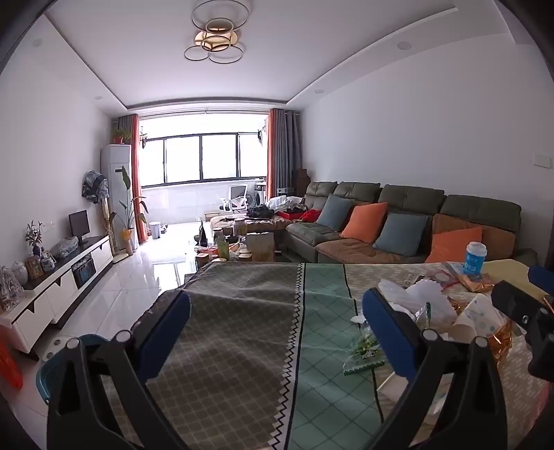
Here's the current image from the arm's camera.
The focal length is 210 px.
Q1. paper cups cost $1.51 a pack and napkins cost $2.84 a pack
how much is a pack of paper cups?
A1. $1.51

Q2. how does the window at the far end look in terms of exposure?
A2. it's very bright and washed out, so you can't really see anything outside.

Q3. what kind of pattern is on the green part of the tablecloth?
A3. a diamond grid of lines

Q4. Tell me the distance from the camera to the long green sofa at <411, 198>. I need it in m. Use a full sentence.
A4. Measured from the camera, the long green sofa at <411, 198> is 1.55 m away.

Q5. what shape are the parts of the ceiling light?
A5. round rings

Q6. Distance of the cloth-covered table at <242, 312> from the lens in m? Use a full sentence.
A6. The camera is separated from the cloth-covered table at <242, 312> by 0.29 m.

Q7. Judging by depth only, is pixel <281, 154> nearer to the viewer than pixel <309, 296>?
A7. no

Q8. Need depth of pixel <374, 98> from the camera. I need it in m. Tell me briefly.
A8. The camera's distance to pixel <374, 98> comes out to 1.98 m.

